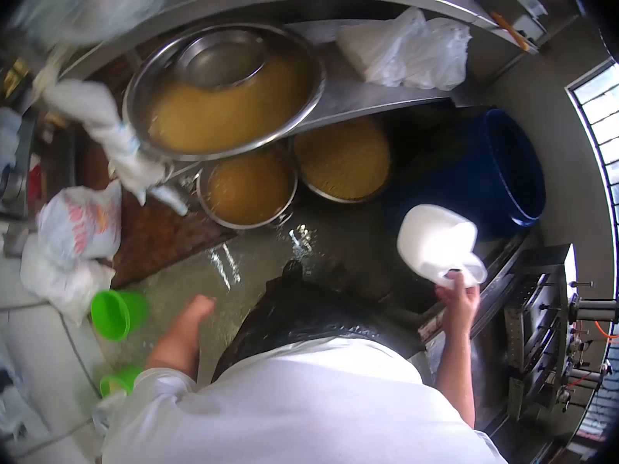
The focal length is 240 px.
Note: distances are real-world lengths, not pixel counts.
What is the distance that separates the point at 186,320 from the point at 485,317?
96.3 centimetres

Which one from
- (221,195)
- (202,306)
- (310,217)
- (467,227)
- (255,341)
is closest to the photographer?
(255,341)

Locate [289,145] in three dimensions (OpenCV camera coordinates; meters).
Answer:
(-0.100, -0.432, 1.135)

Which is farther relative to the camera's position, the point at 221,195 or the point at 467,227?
the point at 221,195

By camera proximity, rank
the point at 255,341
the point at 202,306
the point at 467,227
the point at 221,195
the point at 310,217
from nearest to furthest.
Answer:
1. the point at 255,341
2. the point at 467,227
3. the point at 202,306
4. the point at 221,195
5. the point at 310,217

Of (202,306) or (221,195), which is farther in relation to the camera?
(221,195)

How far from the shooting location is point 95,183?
0.895 metres

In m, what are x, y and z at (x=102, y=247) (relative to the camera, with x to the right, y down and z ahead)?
(-1.109, 0.075, 0.918)

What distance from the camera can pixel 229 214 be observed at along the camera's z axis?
3.445 ft

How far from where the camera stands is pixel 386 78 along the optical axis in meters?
0.681

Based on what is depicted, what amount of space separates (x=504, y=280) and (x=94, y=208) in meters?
1.983

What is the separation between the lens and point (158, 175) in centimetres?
51.1

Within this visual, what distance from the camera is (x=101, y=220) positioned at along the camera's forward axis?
36.18 inches

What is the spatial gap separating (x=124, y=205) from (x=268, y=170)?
90.3 cm

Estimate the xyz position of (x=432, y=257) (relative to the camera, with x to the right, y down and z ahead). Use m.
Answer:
(0.290, 0.059, 0.507)

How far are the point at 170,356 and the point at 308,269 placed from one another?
1.124 m

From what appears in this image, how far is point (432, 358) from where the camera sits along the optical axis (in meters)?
0.609

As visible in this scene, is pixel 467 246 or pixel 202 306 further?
pixel 202 306

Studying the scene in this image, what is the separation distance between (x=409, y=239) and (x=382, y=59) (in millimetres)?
567

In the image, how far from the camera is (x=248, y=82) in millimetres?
533

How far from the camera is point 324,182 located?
1.143 meters

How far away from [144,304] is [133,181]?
1188 mm

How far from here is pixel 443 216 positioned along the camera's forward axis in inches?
19.52
